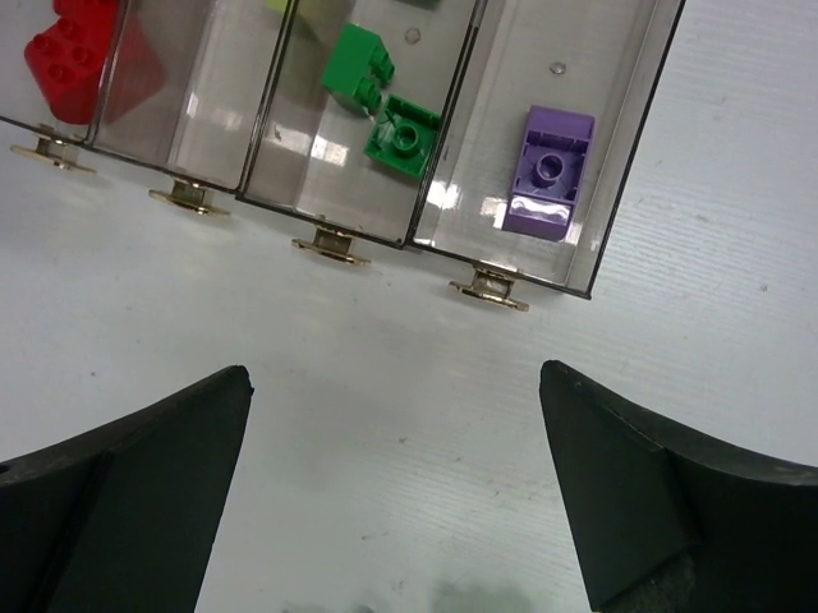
- To push the purple brick at pixel [543, 198] aside, should the gripper travel along the right or left part of the frame?
- Right.
- If the purple brick at pixel [543, 198] must end up exactly halfway across the photo, which way does it travel, right or left?
- Left.
